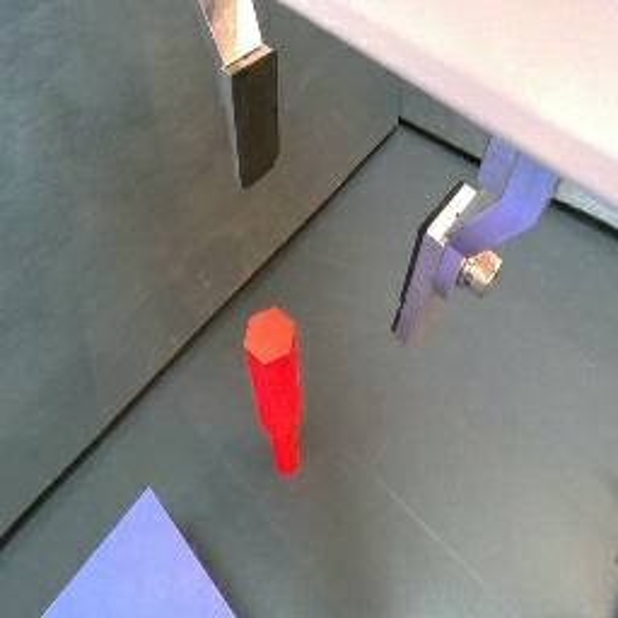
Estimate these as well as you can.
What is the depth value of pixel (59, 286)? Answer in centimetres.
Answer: 23.3 cm
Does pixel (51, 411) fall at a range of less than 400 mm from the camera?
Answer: yes
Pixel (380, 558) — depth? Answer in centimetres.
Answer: 20.9 cm
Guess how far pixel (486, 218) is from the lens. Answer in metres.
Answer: 0.098 m
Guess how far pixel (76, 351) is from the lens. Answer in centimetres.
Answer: 23.7 cm
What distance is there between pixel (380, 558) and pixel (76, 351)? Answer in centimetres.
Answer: 20.6 cm
